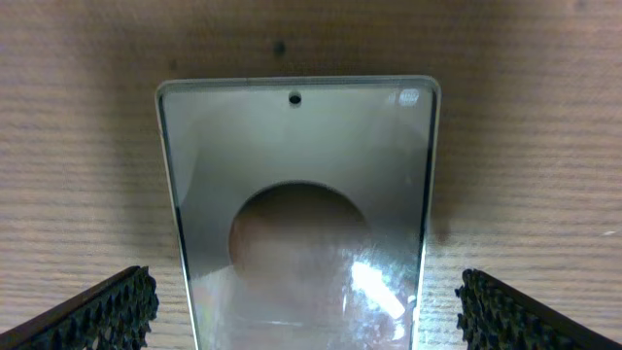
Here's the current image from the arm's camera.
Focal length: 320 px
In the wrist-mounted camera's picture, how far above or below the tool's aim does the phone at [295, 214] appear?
up by 0.018 m
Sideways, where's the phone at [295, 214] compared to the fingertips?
left by 0.004 m
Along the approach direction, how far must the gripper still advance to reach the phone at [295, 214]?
around 0.012 m
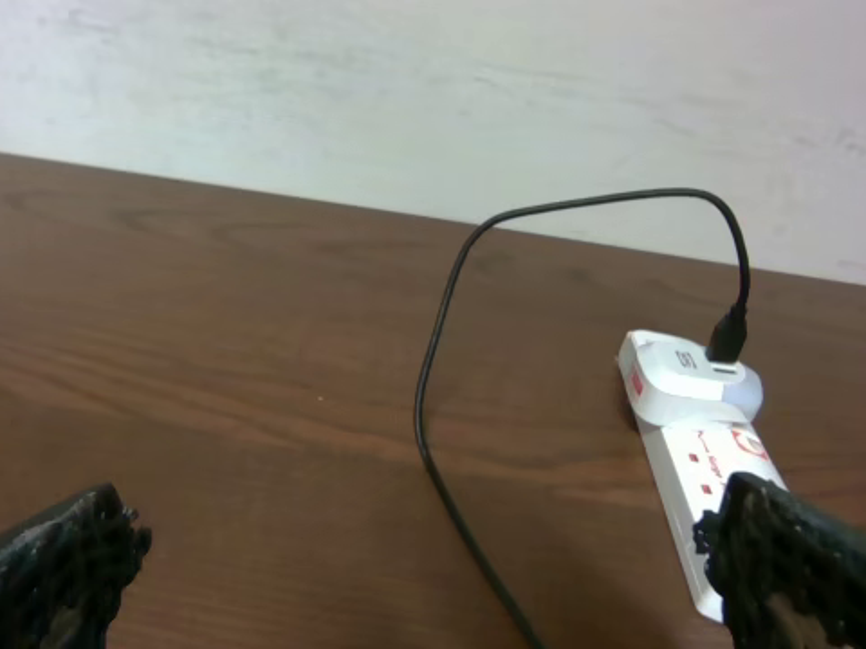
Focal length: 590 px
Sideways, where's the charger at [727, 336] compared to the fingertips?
right by 0.186 m
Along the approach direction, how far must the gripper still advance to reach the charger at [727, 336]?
around 0.238 m
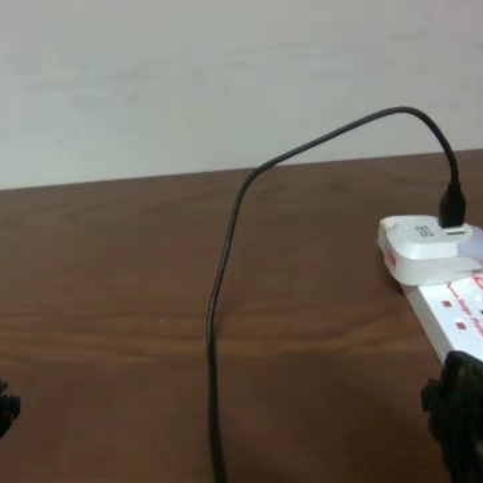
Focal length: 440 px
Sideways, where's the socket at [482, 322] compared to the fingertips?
right by 0.180 m
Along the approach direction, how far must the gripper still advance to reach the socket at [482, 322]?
around 0.168 m
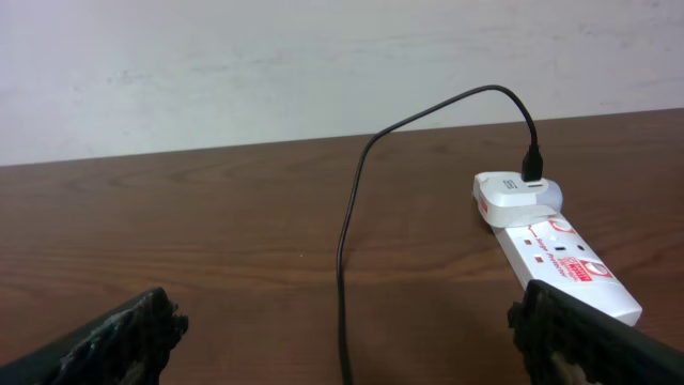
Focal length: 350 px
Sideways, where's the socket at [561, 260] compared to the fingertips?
right by 0.183 m
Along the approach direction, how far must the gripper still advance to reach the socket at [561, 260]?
around 0.164 m
